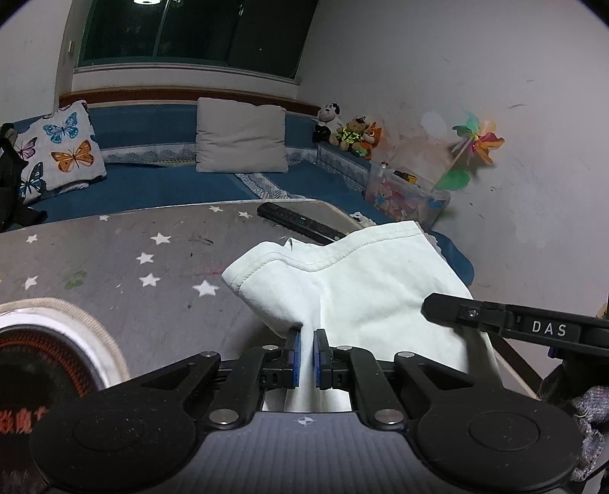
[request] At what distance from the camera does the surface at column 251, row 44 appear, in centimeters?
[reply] 197.5 centimeters
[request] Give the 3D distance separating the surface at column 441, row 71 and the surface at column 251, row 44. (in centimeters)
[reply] 175.2 centimeters
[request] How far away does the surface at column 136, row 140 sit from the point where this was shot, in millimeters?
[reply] 1328 millimeters
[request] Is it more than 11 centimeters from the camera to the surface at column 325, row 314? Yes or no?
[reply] Yes
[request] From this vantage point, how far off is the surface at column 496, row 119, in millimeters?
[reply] 1081 millimeters
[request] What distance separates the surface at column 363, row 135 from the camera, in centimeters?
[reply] 176.1 centimeters
